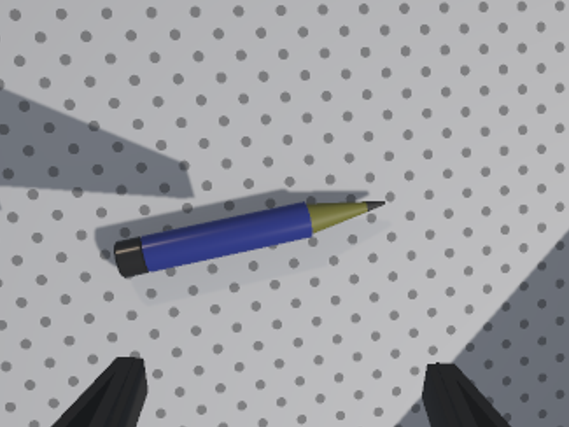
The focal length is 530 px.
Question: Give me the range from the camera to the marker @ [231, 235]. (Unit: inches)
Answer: 8.3 in

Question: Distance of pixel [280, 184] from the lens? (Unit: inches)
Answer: 9.0 in

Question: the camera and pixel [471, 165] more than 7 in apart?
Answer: Yes

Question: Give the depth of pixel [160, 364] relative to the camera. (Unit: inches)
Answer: 8.7 in

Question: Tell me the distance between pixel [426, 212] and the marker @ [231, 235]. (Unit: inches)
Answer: 3.5 in

